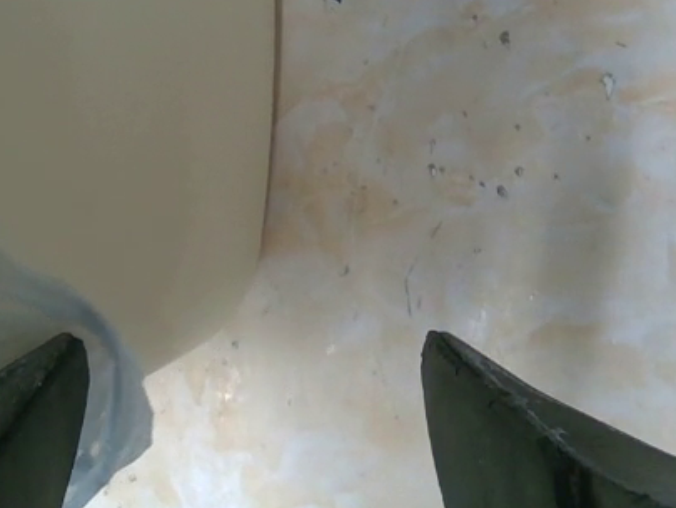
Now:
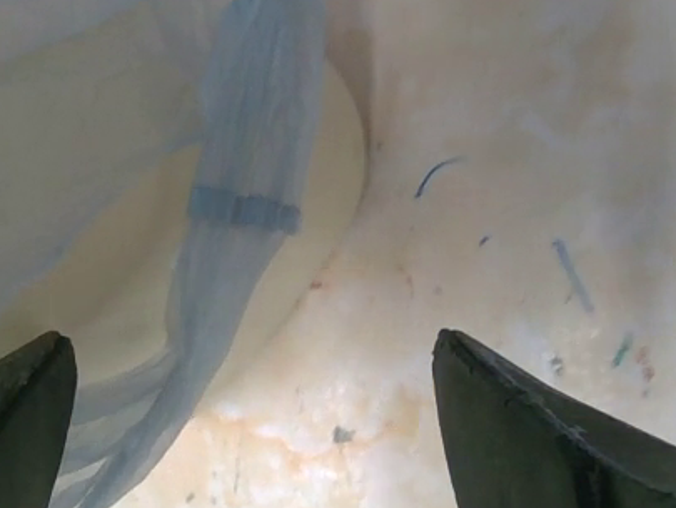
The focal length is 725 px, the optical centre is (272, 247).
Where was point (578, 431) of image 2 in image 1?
on the gripper
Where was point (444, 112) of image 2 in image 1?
out of view
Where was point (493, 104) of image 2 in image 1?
out of view
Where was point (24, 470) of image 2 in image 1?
on the gripper
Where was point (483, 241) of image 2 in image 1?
out of view
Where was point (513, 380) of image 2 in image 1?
on the gripper
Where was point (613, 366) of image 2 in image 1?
out of view
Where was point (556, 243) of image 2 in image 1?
out of view
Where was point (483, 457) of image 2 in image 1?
on the gripper
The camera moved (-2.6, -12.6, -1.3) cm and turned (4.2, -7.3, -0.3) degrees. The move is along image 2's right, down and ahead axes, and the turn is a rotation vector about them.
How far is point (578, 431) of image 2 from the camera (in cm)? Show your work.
In image 1: it moves with the camera, so can't triangulate
Estimated depth ≈ 9.3 cm
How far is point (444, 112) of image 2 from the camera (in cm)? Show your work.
In image 1: out of view, so can't triangulate
Estimated depth ≈ 23.8 cm
